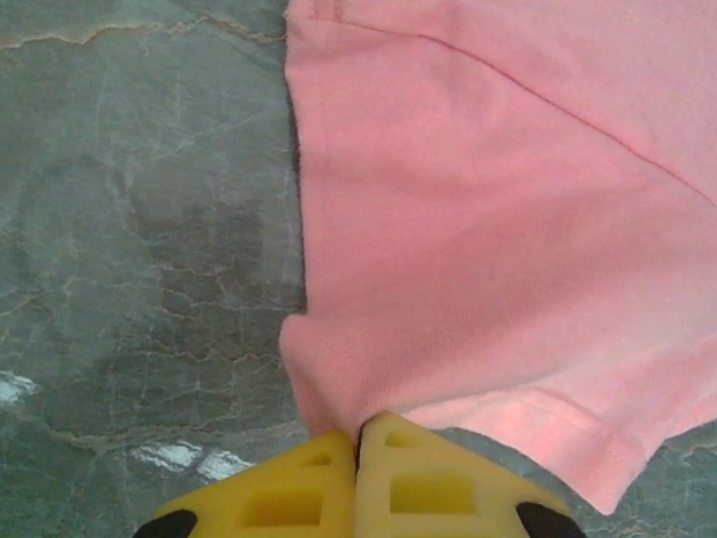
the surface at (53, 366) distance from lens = 14 centimetres.
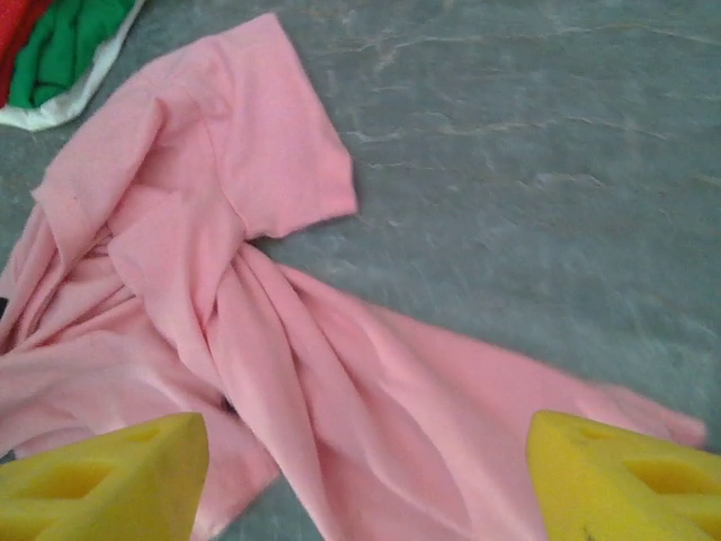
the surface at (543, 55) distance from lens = 29 centimetres.
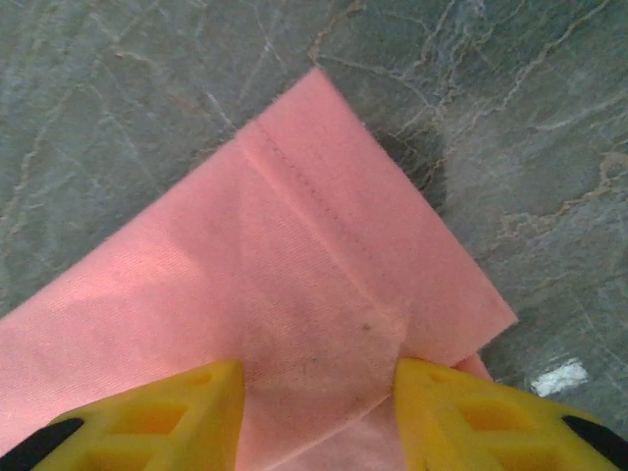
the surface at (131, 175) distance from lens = 10 centimetres.
